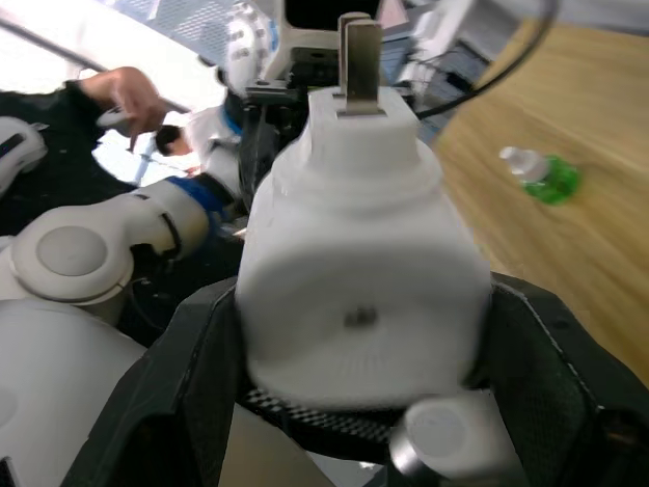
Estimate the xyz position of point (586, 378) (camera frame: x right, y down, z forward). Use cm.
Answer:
(3.9, 2.0, 6.0)

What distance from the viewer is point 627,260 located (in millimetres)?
348

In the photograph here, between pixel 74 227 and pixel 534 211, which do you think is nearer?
pixel 74 227

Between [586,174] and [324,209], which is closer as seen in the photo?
[324,209]

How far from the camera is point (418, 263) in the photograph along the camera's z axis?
7.5 centimetres

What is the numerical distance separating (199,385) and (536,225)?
0.468m

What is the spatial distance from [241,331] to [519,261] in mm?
430

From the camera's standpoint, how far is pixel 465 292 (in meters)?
0.080

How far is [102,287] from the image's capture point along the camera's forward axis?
0.264 meters

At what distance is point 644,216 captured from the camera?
1.161 feet

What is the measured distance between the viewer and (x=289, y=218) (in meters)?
0.078

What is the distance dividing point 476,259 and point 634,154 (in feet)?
1.360

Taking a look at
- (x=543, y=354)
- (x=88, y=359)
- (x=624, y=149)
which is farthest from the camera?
(x=624, y=149)

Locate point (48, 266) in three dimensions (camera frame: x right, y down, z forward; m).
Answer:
(-0.173, 0.014, 0.250)

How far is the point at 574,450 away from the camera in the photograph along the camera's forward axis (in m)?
0.062

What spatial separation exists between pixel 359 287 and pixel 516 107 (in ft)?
1.800

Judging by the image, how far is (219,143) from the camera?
367 millimetres

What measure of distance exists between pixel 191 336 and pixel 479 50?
0.945 meters

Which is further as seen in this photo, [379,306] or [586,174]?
[586,174]

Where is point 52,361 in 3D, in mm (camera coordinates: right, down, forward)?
(-143, 62, 211)

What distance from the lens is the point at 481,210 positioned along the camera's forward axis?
1.794 feet

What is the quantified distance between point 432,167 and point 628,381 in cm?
4.8

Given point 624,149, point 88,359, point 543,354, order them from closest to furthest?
point 543,354 < point 88,359 < point 624,149
